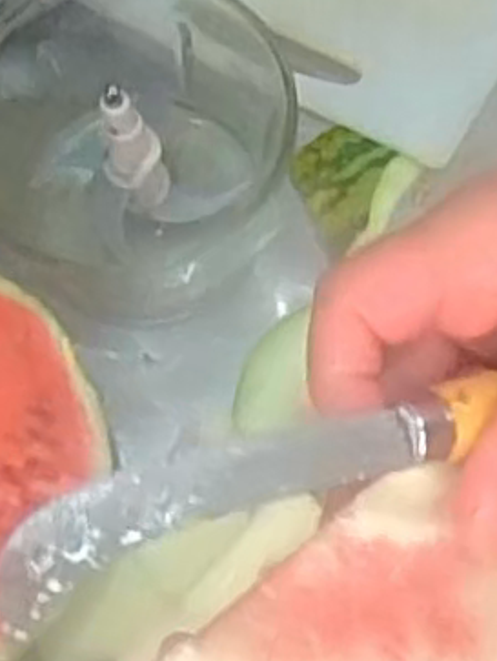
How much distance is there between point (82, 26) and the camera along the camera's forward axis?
69.7 centimetres

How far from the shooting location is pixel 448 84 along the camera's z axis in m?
0.661

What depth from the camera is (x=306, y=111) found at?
668mm

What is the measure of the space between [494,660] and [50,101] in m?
0.503

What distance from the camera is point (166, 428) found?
62.2cm

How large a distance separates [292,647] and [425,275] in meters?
0.095

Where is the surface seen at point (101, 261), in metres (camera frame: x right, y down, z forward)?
(-0.085, -0.040, 0.637)

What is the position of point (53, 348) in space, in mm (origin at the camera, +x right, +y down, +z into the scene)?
(-98, 9, 563)

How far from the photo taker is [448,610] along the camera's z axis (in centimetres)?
27.5

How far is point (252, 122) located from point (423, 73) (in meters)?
0.107

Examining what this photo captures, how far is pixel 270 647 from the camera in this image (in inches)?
10.44

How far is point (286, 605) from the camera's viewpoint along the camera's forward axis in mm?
272

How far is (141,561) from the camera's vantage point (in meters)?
0.531

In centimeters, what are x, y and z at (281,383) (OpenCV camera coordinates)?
(1.7, 2.8, 59.3)

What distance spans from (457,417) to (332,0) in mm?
453

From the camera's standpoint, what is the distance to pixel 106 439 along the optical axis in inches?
21.73
